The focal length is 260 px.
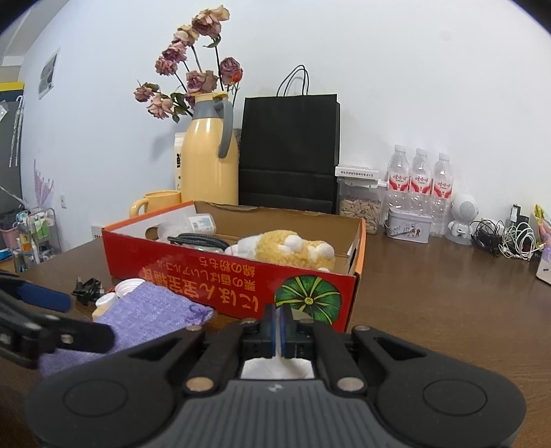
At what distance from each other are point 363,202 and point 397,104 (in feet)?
1.031

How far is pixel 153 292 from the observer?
0.214m

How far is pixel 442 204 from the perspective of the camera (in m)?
0.558

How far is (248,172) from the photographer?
65.0 centimetres

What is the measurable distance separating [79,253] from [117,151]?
0.767m

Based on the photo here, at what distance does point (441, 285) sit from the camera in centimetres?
33.4

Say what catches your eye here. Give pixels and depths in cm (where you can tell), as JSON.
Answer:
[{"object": "red box", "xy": [220, 279], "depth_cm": 23.9}, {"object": "yellow thermos jug", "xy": [210, 155], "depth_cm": 51.6}, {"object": "white tissue", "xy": [276, 365]}, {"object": "black paper bag", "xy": [289, 152], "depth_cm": 60.0}, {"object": "desk", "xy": [448, 303], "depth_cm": 28.2}, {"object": "purple pouch", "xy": [145, 314], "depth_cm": 18.6}]

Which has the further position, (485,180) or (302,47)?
(302,47)

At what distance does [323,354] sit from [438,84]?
2.559 ft

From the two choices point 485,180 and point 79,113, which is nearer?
point 485,180

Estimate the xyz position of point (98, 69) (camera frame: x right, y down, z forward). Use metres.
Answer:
(-0.918, -0.927, 0.824)

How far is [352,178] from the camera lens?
1.749ft

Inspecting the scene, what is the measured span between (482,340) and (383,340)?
24.2 cm

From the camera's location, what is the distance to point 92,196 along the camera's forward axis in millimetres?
1063

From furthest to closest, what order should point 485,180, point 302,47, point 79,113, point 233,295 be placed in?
point 79,113, point 302,47, point 485,180, point 233,295

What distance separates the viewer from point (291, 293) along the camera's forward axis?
0.218 m

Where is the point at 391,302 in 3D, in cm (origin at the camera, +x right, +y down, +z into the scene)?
(14.3, 6.6, 29.2)

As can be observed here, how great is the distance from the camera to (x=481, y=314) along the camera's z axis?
25.1 centimetres
